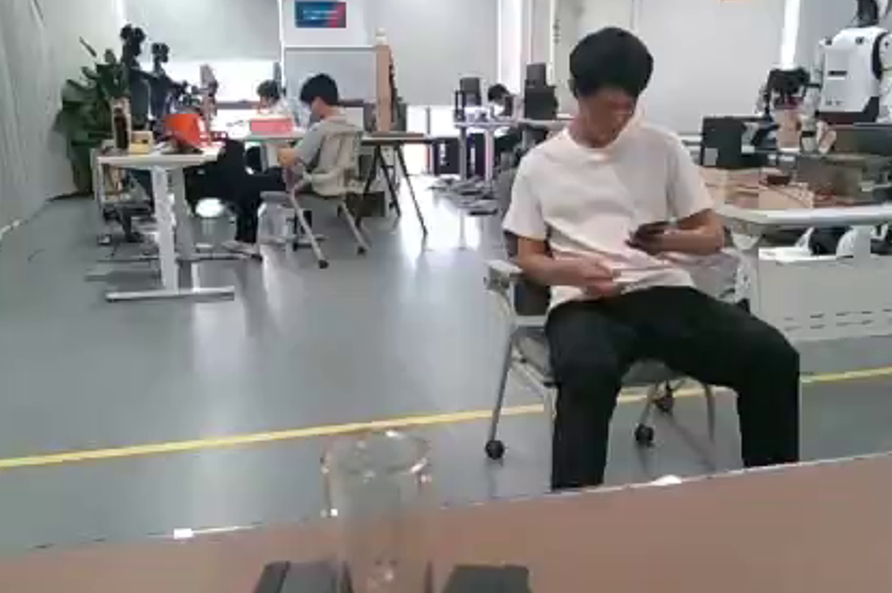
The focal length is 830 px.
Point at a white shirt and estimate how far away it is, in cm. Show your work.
Position in the image: (581, 198)
Edge pixels: (520, 165), (676, 221)
Apparent span = √((676 − 520)² + (221 − 165)²) = 166 px
Real span ≈ 39.5 cm
Distance = focal length × real span / apparent span = 830 × 39.5 / 166 = 197.5 cm
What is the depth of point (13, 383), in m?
3.211
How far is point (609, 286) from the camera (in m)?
1.921
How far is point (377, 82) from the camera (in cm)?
637.6
